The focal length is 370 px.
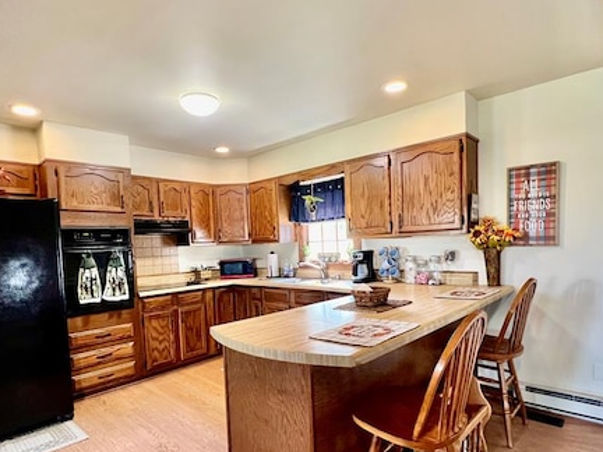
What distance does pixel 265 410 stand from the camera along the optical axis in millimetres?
1617

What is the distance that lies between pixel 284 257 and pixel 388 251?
1.68 meters

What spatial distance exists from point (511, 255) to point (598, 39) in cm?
149

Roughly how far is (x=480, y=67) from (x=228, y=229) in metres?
3.21

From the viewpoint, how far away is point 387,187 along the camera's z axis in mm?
3445

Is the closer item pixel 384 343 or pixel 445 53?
pixel 384 343

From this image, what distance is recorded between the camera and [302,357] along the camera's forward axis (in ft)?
4.30

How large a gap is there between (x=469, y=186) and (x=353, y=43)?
148cm

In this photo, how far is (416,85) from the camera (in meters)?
2.87

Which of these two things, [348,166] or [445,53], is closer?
[445,53]

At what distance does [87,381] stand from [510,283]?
12.3 feet

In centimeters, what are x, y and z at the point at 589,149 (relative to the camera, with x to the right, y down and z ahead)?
(203, -52, 269)

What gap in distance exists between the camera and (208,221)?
4.69 m

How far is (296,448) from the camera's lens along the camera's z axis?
1.49 metres

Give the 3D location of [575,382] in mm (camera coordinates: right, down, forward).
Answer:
(2022, 1169, 2626)

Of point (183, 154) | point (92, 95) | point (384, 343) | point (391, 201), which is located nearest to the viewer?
point (384, 343)

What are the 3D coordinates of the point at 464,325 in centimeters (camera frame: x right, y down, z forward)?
(61, 38, 136)

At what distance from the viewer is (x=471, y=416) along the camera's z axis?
1531 mm

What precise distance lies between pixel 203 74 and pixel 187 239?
2329 mm

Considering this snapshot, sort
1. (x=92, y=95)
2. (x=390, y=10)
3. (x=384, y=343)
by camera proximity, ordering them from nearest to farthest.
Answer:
(x=384, y=343) → (x=390, y=10) → (x=92, y=95)

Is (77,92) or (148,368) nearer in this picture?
(77,92)

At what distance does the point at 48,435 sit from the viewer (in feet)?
8.48

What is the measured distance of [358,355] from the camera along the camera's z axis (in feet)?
4.24
